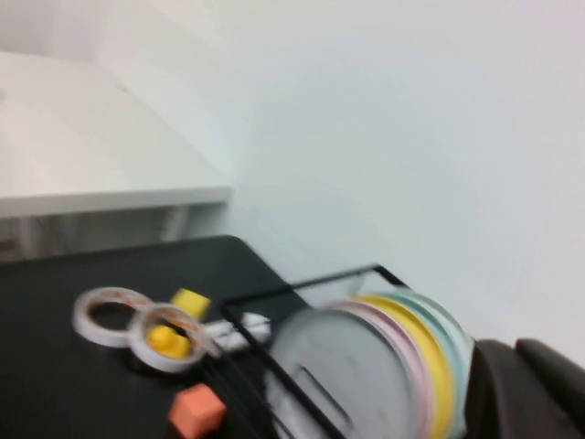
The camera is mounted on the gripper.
Operator: How far does the camera sit from the point at <326, 104>? Answer in centimetres.
Robot: 88.8 cm
Operator: Is it the point at <316, 377> or the point at <89, 45> that's closer to the camera?
Robot: the point at <316, 377>
Operator: how far away is the point at <213, 79> from the camera in this shot
Answer in centimetres.
Robot: 110.3 cm
Operator: If I'm looking through this camera, how far away is the point at <200, 384>? Answer in centimetres.
Robot: 63.6 cm
